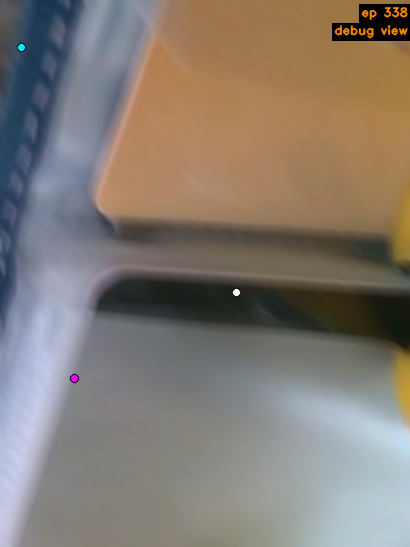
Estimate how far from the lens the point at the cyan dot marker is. 0.062 meters.
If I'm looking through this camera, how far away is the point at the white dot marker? 0.079 meters.
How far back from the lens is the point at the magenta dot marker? 0.079 meters.
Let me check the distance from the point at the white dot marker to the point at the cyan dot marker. 0.033 meters.
